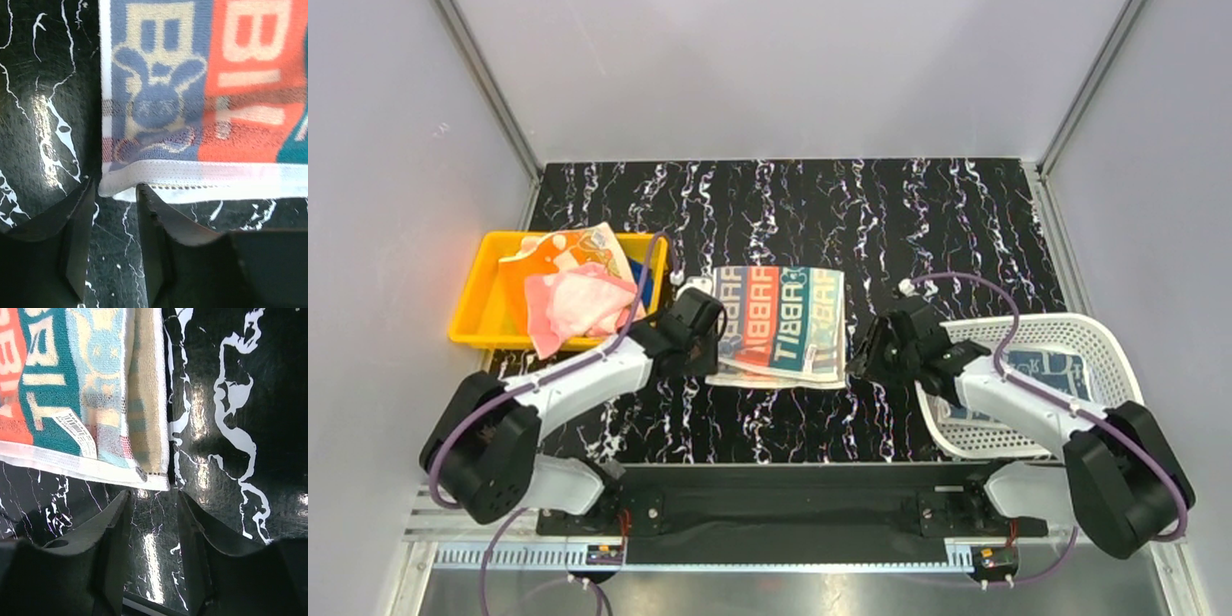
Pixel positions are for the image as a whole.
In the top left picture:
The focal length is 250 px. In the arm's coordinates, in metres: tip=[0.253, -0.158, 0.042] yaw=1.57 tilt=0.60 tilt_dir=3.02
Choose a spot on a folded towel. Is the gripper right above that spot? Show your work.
Folded towel: pixel (201, 97)
Where the gripper would land: (113, 182)
Error right in the picture ~ 0.057 m
Error up in the picture ~ 0.053 m
Picture right, in the arm's axes = (cos(yaw), sin(yaw)) = (cos(1.57), sin(1.57)) = (0.001, 1.000)
Picture up, in the arm's axes = (-sin(yaw), cos(yaw)) = (-1.000, 0.001)
Move = error right * picture right + error up * picture up = 0.057 * (0.001, 1.000) + 0.053 * (-1.000, 0.001) = (-0.053, 0.057) m
Goal = tip + move = (0.253, -0.158) + (-0.053, 0.057) = (0.200, -0.101) m
Length of the move = sqrt((-0.053)**2 + 0.057**2) = 0.078 m
Lined up (within 0.02 m)? 0.078 >= 0.02, so no
